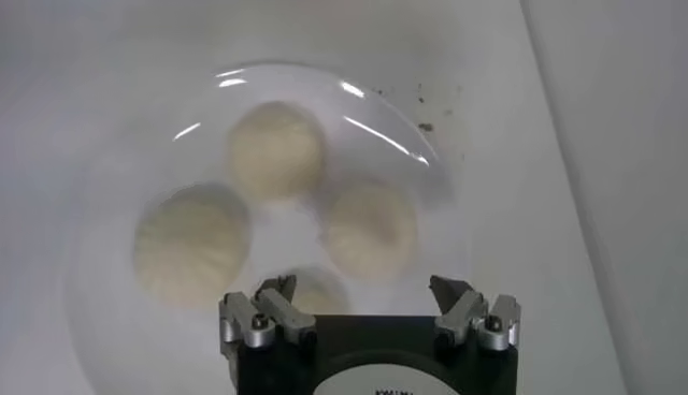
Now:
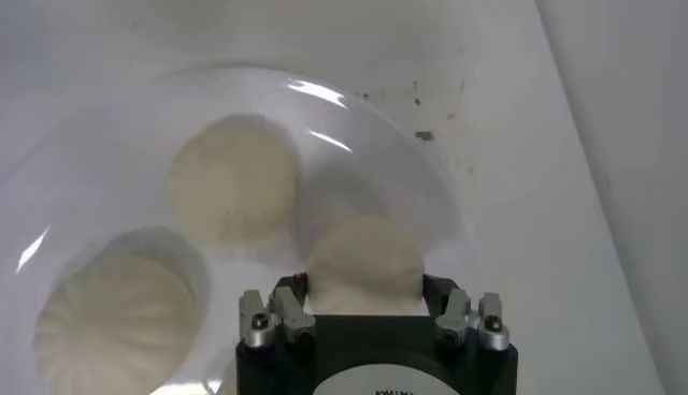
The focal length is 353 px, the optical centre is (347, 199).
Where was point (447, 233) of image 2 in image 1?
[439, 204]
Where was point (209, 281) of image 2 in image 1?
[251, 225]
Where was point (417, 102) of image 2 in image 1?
[421, 100]
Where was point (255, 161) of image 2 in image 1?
[290, 137]
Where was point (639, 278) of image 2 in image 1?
[598, 253]
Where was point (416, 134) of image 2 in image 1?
[420, 125]
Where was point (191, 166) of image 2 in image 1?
[242, 138]
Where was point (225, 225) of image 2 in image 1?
[265, 184]
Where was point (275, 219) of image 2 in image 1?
[304, 182]
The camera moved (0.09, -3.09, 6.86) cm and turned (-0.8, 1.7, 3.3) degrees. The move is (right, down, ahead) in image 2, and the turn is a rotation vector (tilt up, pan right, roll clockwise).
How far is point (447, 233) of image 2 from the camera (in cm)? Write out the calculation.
In image 1: (439, 204)
Lens distortion: small
Corrected for the turn = (439, 204) rotated by (0.8, -1.7, -3.3) degrees = (428, 194)
Disparity in y = 194 - 233 = -39 px
Pixels from centre = 194 - 199 = -5 px
Depth = (focal length * move down - pixels from centre * move ahead) / disparity = (353 * (-3.09) - (-5) * 6.86) / (-39) = (-1090.77 - (-34.3)) / (-39) = -1056.47 / (-39) = 27.1 cm
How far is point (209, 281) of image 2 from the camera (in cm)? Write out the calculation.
In image 1: (251, 225)
Lens distortion: small
Corrected for the turn = (251, 225) rotated by (0.8, -1.7, -3.3) degrees = (241, 226)
Disparity in y = 226 - 281 = -55 px
Pixels from centre = 226 - 199 = 27 px
Depth = (focal length * move down - pixels from centre * move ahead) / disparity = (353 * (-3.09) - 27 * 6.86) / (-55) = (-1090.77 - 185.22) / (-55) = -1275.99 / (-55) = 23.2 cm
